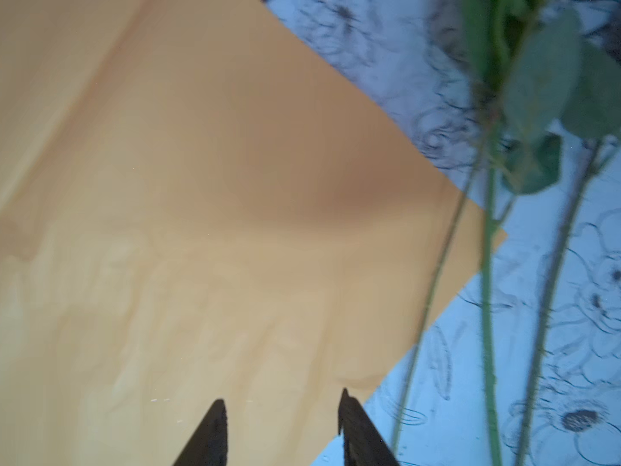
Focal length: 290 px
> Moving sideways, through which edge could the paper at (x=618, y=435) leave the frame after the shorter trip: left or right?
right
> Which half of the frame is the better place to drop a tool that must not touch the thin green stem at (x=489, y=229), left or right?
left
